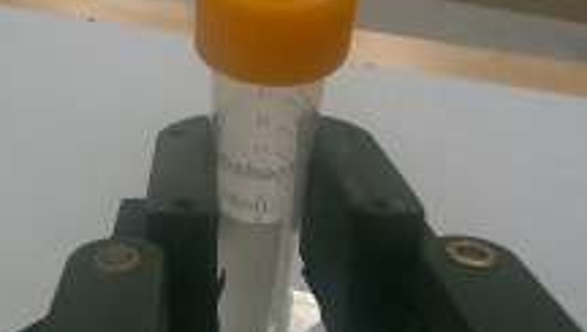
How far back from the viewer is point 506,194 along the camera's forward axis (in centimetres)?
31.9

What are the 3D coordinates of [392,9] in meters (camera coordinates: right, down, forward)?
(0.367, -0.593, 2.318)

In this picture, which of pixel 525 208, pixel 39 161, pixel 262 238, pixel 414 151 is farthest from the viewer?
pixel 414 151

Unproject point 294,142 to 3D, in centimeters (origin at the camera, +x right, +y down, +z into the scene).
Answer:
(0.0, -0.3, 7.9)

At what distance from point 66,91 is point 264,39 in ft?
0.99

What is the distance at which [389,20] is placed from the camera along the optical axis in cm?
223.3

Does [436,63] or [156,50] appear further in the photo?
[436,63]

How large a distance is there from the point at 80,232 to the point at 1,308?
0.160 feet

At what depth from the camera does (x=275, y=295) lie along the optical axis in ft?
0.34

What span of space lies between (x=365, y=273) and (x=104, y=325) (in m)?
0.03

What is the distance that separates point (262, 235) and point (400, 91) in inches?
12.40

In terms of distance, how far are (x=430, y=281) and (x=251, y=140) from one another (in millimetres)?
28

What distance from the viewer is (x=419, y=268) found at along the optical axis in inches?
3.00

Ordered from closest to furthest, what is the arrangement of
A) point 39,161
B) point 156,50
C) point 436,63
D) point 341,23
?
point 341,23 < point 39,161 < point 156,50 < point 436,63

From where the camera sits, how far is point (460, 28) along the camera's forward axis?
226.1cm

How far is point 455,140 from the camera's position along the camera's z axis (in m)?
0.35

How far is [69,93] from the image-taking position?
337 mm

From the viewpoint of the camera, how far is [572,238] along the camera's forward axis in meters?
0.30

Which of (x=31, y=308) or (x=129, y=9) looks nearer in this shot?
(x=31, y=308)

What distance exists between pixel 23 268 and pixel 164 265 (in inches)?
7.50

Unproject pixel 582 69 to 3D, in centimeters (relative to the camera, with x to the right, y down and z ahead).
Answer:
(22.6, -7.6, 50.1)

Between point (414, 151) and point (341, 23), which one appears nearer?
point (341, 23)

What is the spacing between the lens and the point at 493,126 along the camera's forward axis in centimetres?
37.2
